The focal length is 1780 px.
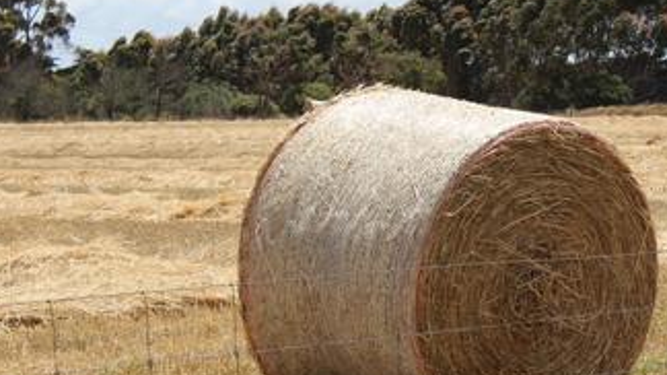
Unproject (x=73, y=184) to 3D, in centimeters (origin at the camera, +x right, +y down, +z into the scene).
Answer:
(-468, -6, 3235)

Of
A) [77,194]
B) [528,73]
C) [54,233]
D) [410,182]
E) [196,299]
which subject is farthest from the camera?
[528,73]

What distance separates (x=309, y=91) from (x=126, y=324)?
201 ft

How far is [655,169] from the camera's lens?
28.6 m

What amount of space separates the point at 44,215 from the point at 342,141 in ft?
54.1

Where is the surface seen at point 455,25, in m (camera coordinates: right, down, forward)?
(4.96, -6.56, 72.04)

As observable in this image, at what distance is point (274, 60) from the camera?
80086 mm

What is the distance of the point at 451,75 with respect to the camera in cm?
7258

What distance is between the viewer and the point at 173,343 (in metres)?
12.4

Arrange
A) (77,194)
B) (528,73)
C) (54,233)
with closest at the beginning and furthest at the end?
(54,233)
(77,194)
(528,73)

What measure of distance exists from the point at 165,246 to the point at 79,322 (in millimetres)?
6417

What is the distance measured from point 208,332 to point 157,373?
6.39 ft

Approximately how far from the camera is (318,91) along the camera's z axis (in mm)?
74257

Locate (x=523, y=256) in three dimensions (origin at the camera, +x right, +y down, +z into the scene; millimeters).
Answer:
(1062, 385, 9913)

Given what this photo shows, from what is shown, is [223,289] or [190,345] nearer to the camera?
[190,345]

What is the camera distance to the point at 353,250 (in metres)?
9.57

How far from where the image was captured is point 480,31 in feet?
231

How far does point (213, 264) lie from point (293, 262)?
823 cm

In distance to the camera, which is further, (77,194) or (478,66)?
(478,66)

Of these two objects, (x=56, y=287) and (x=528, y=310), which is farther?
(x=56, y=287)

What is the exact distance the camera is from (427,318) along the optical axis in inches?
365

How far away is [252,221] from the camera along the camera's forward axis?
10317mm

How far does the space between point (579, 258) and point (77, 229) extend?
14.1m
